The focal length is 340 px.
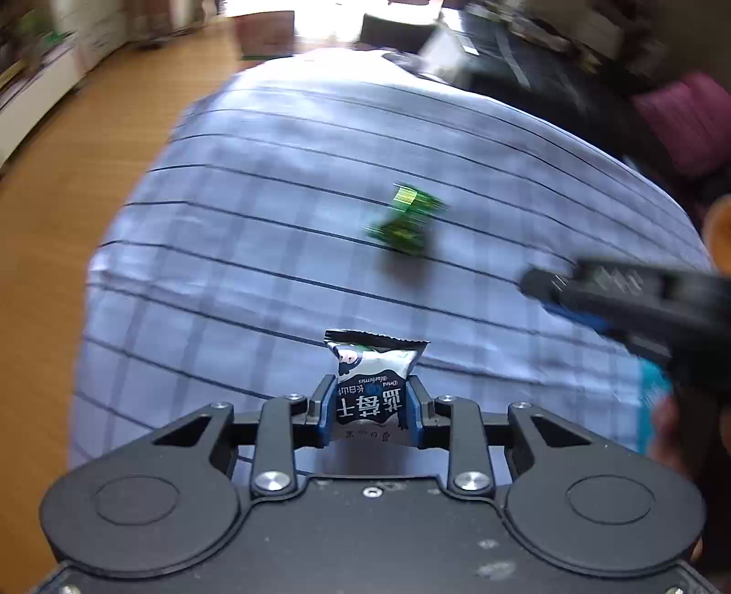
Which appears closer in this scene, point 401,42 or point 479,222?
point 479,222

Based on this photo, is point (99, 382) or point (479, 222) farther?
point (479, 222)

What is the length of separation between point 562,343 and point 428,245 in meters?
0.115

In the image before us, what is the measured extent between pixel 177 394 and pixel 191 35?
2.320 meters

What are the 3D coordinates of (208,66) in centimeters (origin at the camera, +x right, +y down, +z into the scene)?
(-81.0, -112.8, 122.4)

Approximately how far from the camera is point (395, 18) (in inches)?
44.92

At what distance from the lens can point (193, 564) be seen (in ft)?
0.114

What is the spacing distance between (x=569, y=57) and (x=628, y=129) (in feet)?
1.838

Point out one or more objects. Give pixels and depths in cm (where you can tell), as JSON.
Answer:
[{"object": "wooden floor", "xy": [68, 206]}, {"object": "green snack packet", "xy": [407, 220], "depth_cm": 20.6}, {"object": "checked blue tablecloth", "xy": [274, 206], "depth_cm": 20.7}]

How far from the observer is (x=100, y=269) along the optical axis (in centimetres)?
17.1

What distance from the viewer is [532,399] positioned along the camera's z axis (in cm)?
18.9

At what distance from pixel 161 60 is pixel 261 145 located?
6.160ft

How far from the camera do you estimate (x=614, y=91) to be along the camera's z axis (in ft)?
3.757

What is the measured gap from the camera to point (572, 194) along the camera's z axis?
0.884 ft

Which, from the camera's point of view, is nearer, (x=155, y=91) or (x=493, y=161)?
(x=493, y=161)

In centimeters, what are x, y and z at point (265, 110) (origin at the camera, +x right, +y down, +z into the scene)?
(-9.1, -15.5, 23.9)

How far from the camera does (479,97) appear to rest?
0.943 feet

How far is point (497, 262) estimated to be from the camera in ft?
0.739
